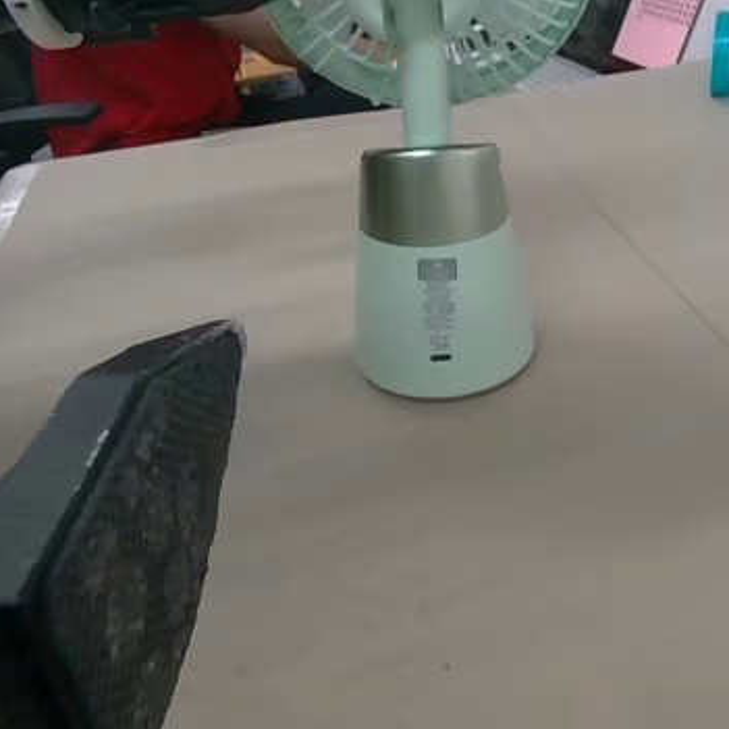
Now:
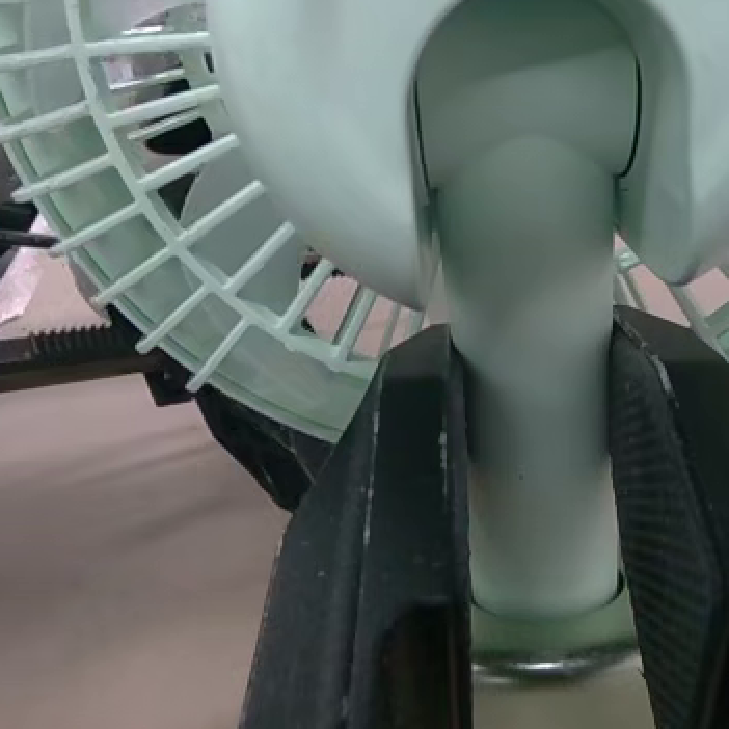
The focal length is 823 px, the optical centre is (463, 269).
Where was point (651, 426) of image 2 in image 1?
on the gripper
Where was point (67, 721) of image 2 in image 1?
out of view
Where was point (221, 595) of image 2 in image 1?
hidden
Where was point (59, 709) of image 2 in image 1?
out of view
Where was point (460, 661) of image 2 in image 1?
on the gripper
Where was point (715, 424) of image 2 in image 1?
on the gripper
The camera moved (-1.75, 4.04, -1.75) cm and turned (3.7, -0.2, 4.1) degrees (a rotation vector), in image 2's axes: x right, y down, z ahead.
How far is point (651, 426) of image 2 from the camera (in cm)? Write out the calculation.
Same point in image 1: it moves with the camera, so can't triangulate
Depth by eye: about 7.1 cm
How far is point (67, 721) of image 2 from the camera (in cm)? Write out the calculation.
Same point in image 1: out of view, so can't triangulate
Depth by eye: about 21.7 cm
